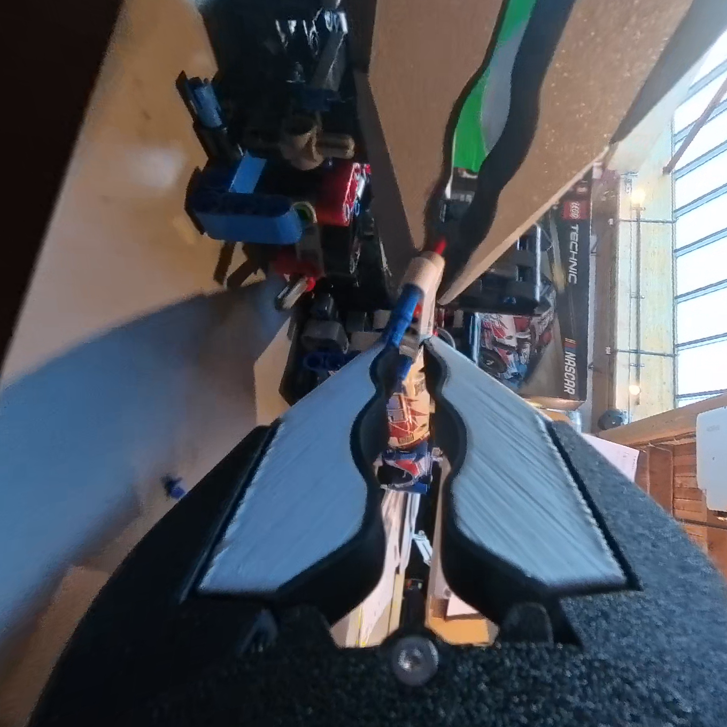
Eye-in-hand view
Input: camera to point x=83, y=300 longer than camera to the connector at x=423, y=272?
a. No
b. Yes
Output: a
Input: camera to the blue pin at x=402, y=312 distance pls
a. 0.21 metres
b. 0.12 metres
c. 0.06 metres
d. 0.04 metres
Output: b
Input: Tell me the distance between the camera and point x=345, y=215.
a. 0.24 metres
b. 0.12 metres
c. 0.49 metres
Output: b
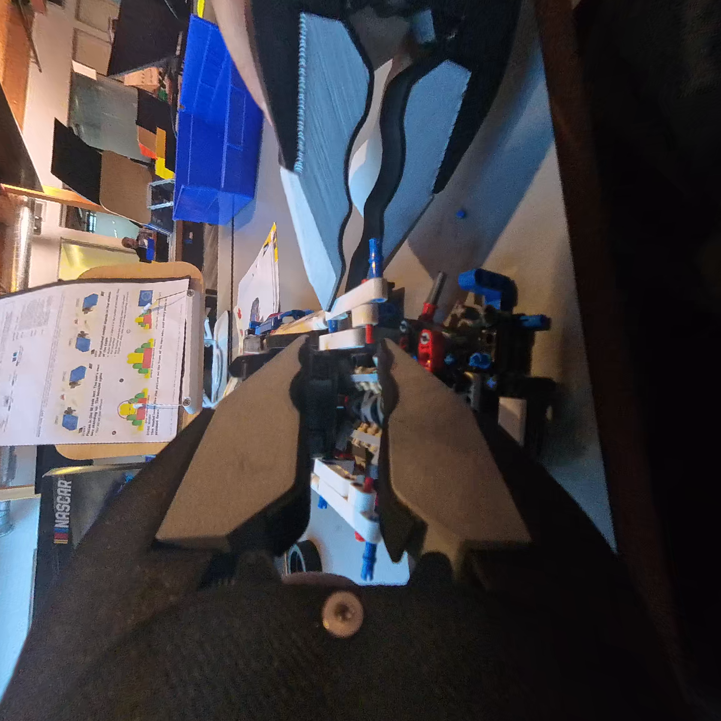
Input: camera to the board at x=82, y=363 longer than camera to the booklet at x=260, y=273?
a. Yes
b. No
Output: a
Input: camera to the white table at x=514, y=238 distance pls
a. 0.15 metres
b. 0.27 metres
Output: a
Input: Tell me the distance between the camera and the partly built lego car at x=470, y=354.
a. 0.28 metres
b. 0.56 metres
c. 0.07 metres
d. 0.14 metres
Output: d
